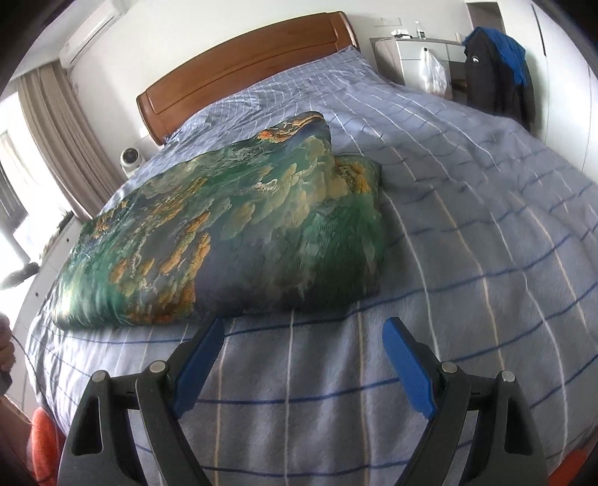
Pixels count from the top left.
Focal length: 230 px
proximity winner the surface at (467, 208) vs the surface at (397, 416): the surface at (397, 416)
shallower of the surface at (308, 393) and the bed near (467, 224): the surface at (308, 393)
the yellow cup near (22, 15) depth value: can't see any yellow cup
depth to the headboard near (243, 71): 1263 mm
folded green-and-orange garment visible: yes
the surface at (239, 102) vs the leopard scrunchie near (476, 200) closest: can't see any leopard scrunchie
